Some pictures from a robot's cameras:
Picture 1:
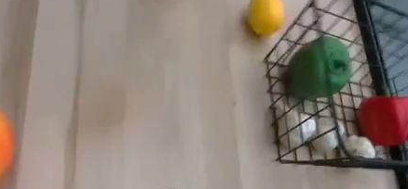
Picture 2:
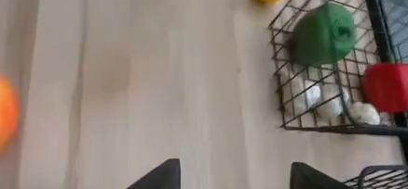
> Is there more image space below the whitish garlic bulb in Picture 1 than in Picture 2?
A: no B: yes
A: no
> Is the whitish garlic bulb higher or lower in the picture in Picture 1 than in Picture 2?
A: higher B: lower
B: lower
